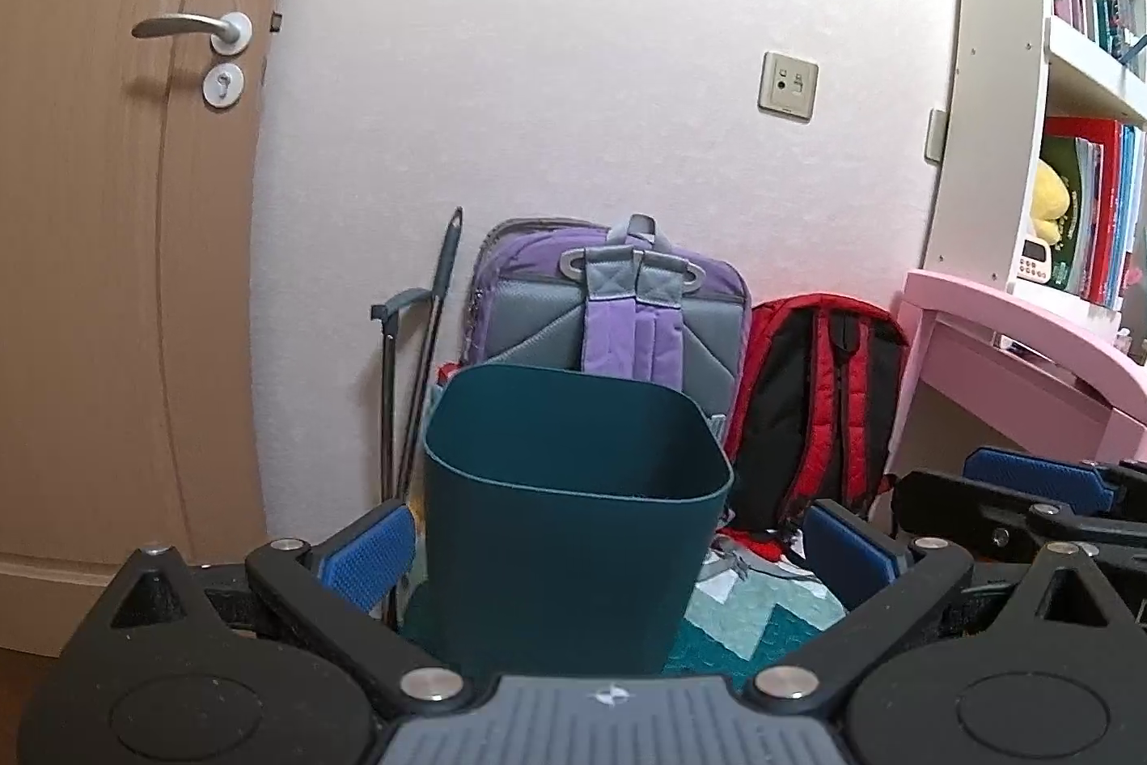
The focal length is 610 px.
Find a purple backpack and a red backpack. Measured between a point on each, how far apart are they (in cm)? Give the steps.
Purple backpack: at (565, 294), depth ~ 60.7 cm
Red backpack: at (811, 426), depth ~ 81.1 cm
Offset across the image ~ 36.0 cm
Depth offset = 81.1 - 60.7 = 20.4 cm
Distance = sqrt(offset across the image**2 + depth offset**2) = sqrt(36.0**2 + 20.4**2) = 41.4 cm
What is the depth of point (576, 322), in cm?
61.4
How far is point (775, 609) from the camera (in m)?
0.71
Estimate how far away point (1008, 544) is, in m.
0.13
